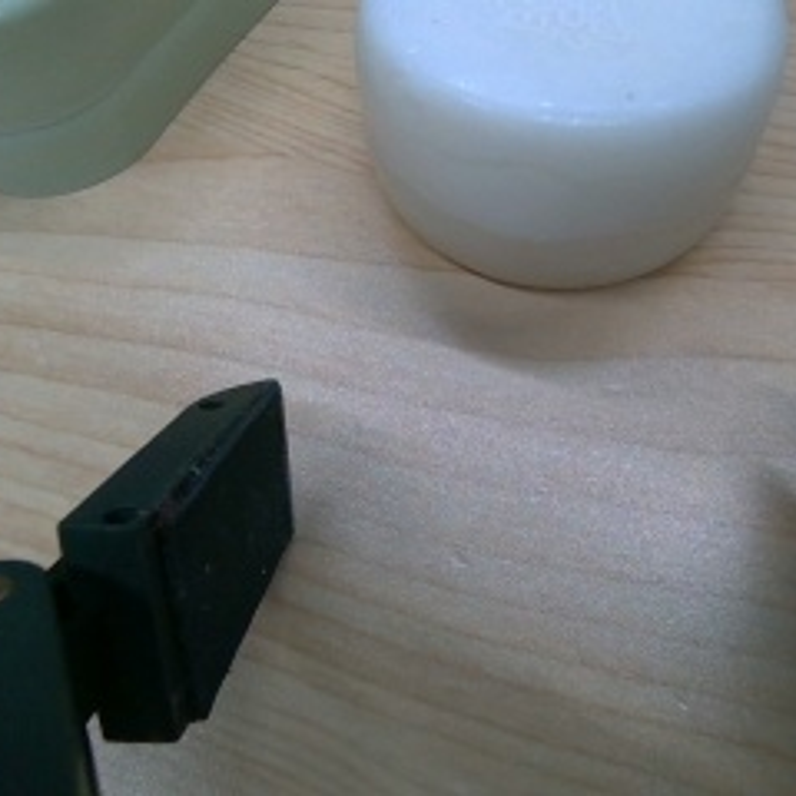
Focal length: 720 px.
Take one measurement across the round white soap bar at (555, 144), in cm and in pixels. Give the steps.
Real span ≈ 5.7 cm
Endpoints: (369, 144), (754, 144)
Span in pixels = 754 - 369 = 385 px
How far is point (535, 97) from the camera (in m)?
0.092
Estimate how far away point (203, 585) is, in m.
0.068
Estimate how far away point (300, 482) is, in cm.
10.8
